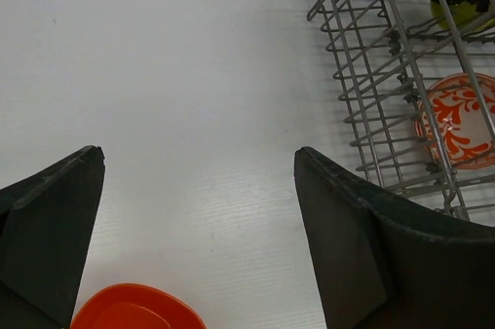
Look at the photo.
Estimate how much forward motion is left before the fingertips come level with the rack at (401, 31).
20.4 centimetres
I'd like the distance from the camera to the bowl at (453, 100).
46.6 centimetres
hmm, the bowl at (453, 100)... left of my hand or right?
Right
